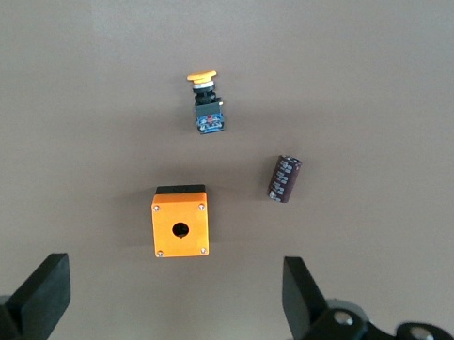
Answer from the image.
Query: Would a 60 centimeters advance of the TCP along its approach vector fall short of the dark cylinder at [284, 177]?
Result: No
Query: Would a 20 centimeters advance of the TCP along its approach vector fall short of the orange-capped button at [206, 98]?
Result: Yes
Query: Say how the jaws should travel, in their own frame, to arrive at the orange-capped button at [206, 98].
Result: The hand-frame displacement from the fingertips to the orange-capped button at [206, 98] is 1.7 centimeters to the right, 6.8 centimeters up and 32.2 centimeters forward.
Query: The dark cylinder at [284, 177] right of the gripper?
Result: Yes
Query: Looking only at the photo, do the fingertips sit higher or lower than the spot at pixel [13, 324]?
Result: In the photo, the fingertips appear higher than the spot at pixel [13, 324].
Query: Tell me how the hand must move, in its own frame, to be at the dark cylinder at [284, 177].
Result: Using the gripper's own axes, the move from the fingertips to the dark cylinder at [284, 177] is 12.6 centimeters to the right, 4.2 centimeters down and 33.8 centimeters forward.
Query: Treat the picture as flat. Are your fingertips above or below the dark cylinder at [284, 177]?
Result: In the picture, the fingertips are below the dark cylinder at [284, 177].
